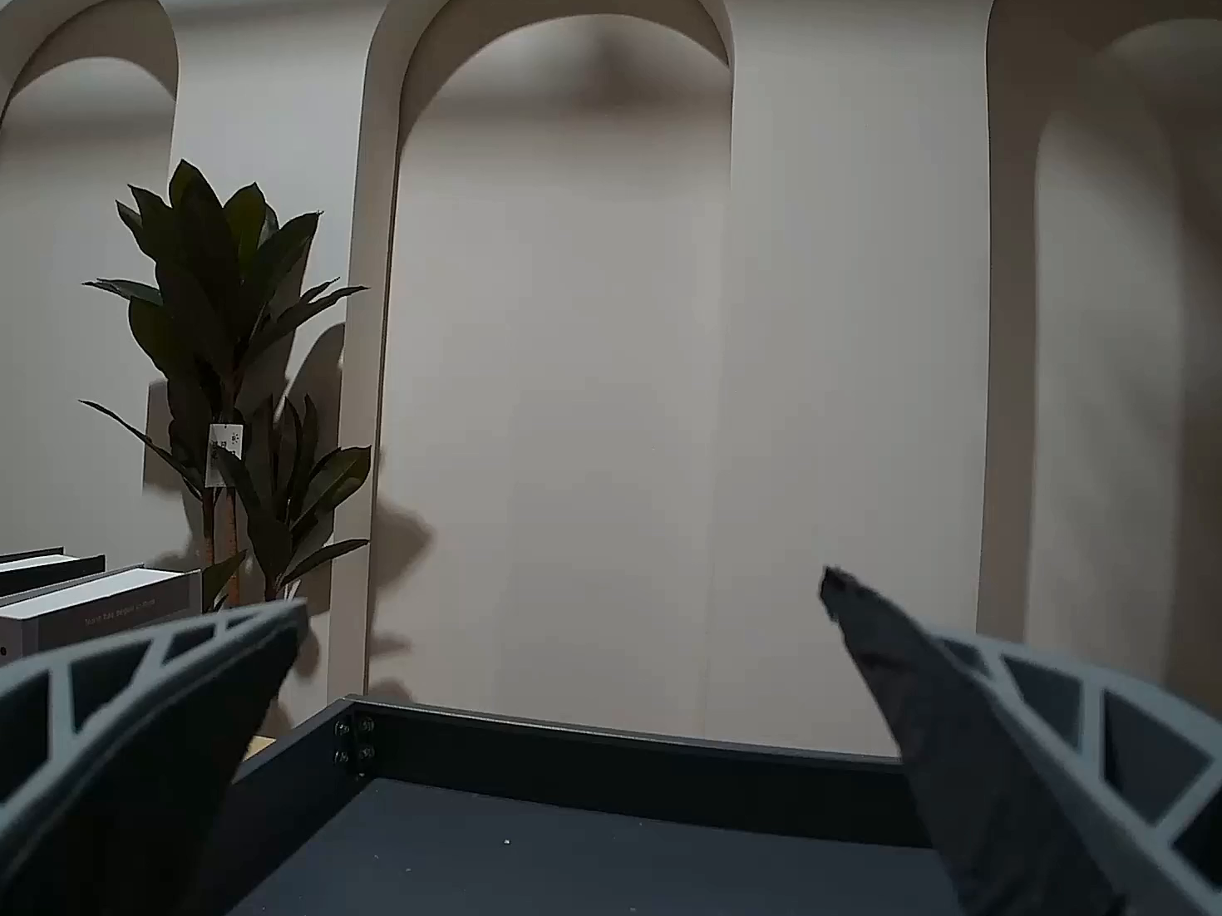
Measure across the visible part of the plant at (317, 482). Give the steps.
Actual span ~ 26.5 cm
Edges: (244, 508), (369, 465)
Apparent span = sqrt((369 - 244)**2 + (508 - 465)**2) = 132 px
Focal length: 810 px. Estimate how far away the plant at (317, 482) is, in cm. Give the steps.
Distance from the camera = focal length * actual span / apparent span = 810 * 26.5 / 132 = 162.6 cm
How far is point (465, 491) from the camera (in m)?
1.849
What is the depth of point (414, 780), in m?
0.545
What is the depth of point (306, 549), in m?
1.686
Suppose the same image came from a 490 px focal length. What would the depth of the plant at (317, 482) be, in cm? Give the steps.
Distance from the camera = focal length * actual span / apparent span = 490 * 26.5 / 132 = 98.4 cm
